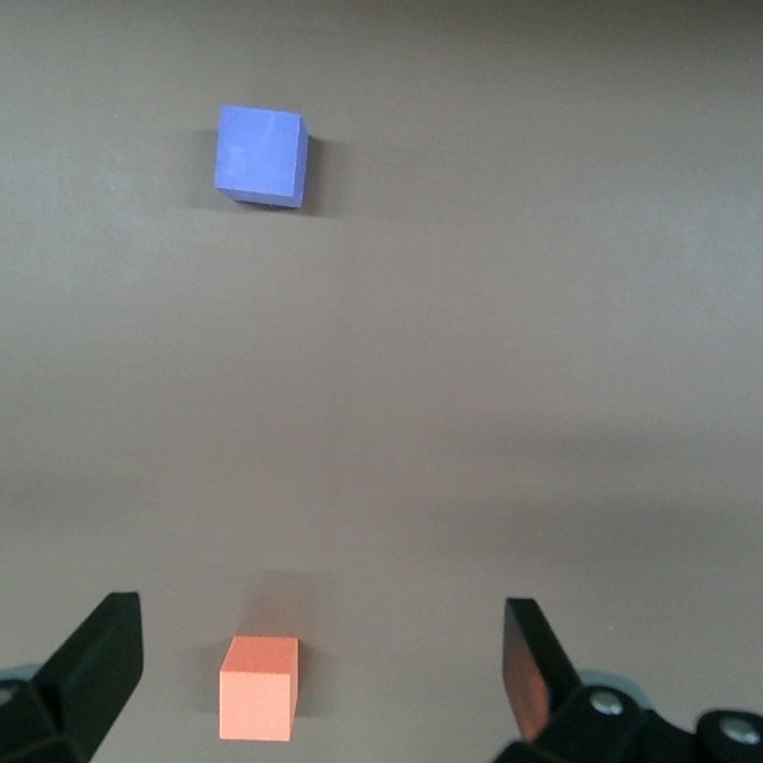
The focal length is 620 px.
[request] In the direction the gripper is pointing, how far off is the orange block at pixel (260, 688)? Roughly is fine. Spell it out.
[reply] Thirteen inches
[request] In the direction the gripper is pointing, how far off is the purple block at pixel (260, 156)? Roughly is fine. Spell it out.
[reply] Thirteen inches
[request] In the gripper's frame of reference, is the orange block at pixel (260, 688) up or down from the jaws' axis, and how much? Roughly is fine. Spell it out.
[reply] Down: ten inches
